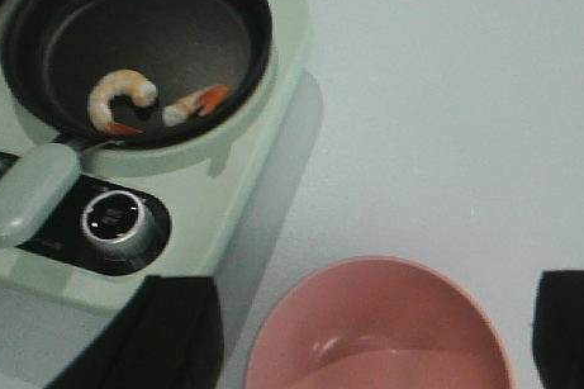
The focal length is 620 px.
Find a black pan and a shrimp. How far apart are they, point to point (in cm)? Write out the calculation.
Black pan: pixel (170, 10), depth ≈ 44.1 cm
Shrimp: pixel (200, 102), depth ≈ 38.3 cm
Offset in the image plane ≈ 7.8 cm
Depth offset = 44.1 - 38.3 = 5.8 cm
Distance = √(offset in the image plane² + depth offset²) = √(7.8² + 5.8²) = 9.7 cm
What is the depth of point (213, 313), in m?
0.099
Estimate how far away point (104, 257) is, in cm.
33.6
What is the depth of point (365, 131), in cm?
45.9
